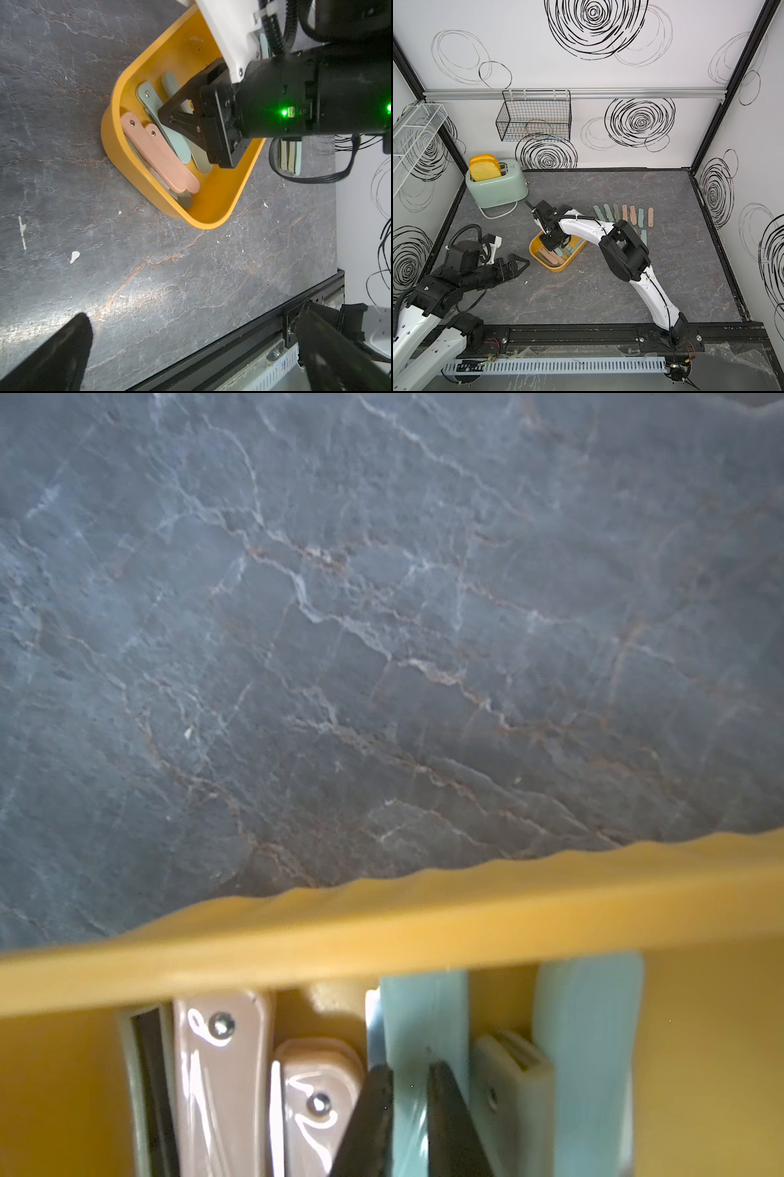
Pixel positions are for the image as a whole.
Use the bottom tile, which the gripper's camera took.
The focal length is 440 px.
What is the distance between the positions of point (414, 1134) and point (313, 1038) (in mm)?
31

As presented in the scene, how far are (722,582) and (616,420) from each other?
0.044 metres

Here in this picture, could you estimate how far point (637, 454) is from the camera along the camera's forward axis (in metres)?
0.102

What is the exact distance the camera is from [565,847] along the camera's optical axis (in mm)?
110

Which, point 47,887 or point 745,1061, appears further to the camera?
point 47,887

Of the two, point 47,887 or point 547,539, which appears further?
point 47,887

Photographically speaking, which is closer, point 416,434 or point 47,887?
point 416,434

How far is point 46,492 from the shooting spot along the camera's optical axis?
0.124 metres

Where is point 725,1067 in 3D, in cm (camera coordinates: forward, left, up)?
(10.0, -7.8, -6.2)

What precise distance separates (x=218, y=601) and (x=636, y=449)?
0.360 ft

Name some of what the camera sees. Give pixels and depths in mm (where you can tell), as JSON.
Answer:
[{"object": "storage box", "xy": [475, 928]}, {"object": "mint-green fruit knife", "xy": [411, 1024], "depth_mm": 90}]

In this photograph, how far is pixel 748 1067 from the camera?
0.099m

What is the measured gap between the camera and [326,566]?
11.4cm

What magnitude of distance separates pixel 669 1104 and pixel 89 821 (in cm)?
16.5

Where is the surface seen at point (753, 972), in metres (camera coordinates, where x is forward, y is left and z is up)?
(0.098, -0.084, -0.041)

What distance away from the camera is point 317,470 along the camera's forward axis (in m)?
0.113

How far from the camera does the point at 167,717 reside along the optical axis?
0.403ft

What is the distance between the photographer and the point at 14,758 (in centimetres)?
13.0
